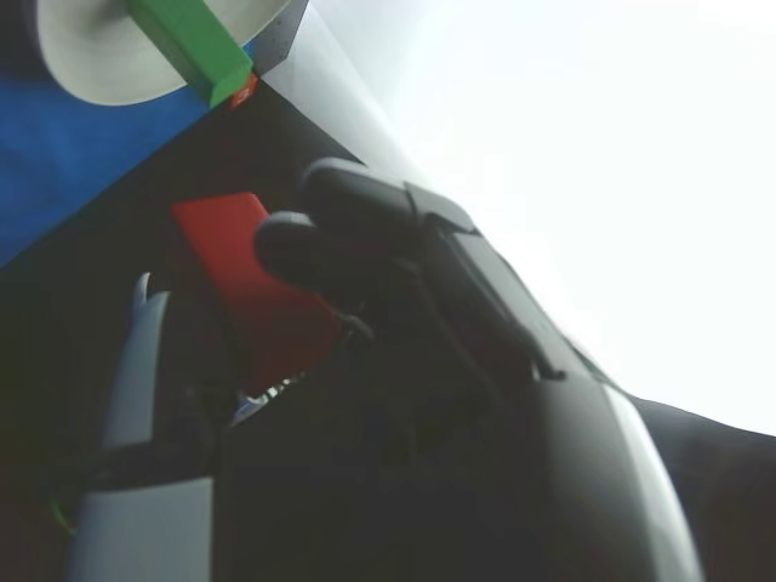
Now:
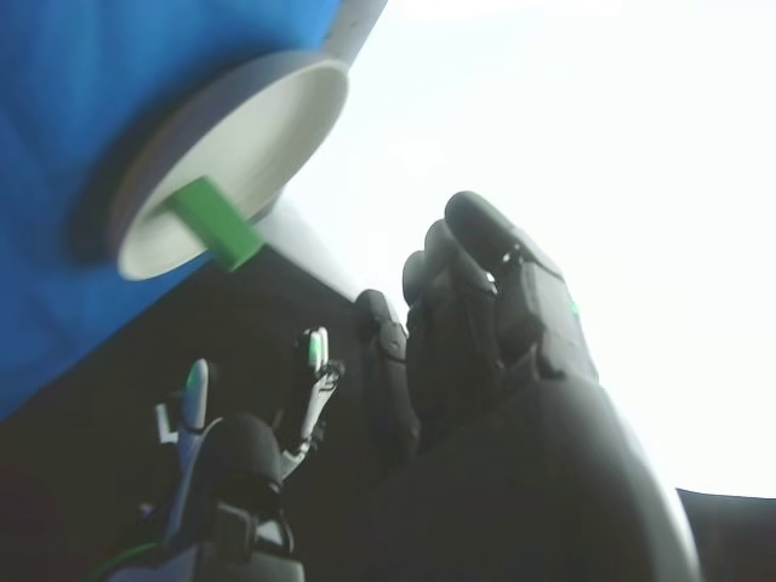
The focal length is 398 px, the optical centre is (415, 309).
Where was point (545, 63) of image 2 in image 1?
out of view
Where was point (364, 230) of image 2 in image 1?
[393, 84]
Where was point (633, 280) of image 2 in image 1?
[719, 181]
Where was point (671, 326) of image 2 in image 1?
[747, 246]
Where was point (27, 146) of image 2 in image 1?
out of view
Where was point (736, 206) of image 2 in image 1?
out of view
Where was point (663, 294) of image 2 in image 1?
[752, 203]
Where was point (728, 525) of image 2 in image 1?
[732, 458]
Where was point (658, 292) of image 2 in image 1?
[746, 201]
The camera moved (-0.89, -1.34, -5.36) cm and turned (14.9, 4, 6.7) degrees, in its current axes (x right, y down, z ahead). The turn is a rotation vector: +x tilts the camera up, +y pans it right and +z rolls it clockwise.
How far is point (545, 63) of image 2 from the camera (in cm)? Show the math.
Match in image 1: out of view, so can't triangulate
Depth by eye: about 30.5 cm
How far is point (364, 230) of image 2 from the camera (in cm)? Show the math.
Match in image 1: (393, 84)
Lens distortion: small
Corrected for the turn = (393, 84) rotated by (-14.9, -4, -6.7) degrees = (350, 209)
Disparity in y = 209 - 230 = -21 px
Pixels from centre = 209 - 309 = -100 px
Depth = (focal length * move down - pixels from centre * move ahead) / disparity = (398 * (-1.34) - (-100) * (-5.36)) / (-21) = (-533.32 - 536) / (-21) = -1069.32 / (-21) = 50.9 cm
